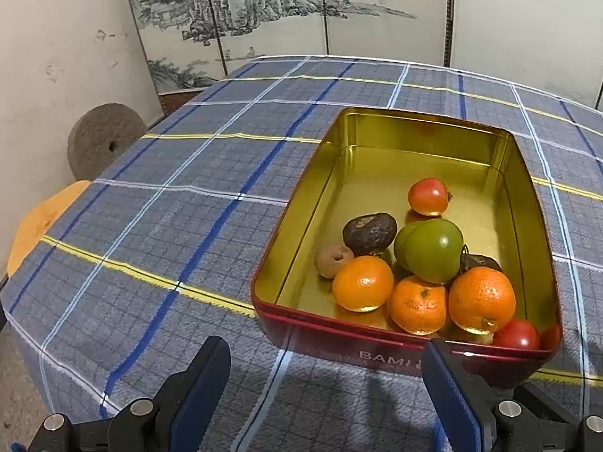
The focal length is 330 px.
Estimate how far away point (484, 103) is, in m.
0.420
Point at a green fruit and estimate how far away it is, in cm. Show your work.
Pixel: (433, 246)
Edge pixels: (428, 281), (438, 218)
Size in the image = sqrt((438 - 428)**2 + (281 - 218)**2) = 64 px
Actual size ~ 3.6 cm
Depth = focal length * actual size / size in the image = 330 * 3.6 / 64 = 18.6 cm
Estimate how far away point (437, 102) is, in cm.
42.0
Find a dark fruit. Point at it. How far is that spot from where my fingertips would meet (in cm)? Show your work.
Where the fingertips would meet: pixel (322, 339), depth ~ 13.1 cm
Dark fruit: pixel (368, 234), depth ~ 22.2 cm
Forward = object depth - fingertip depth = 22.2 - 13.1 = 9.1 cm
Right of the fingertips ~ 3.1 cm
Down from the fingertips ~ -4.8 cm
Distance = sqrt(forward**2 + right**2 + down**2) = sqrt(9.1**2 + 3.1**2 + (-4.8)**2) = 10.7 cm
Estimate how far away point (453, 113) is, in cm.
39.5
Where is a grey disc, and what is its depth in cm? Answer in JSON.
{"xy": [108, 128], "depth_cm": 123.3}
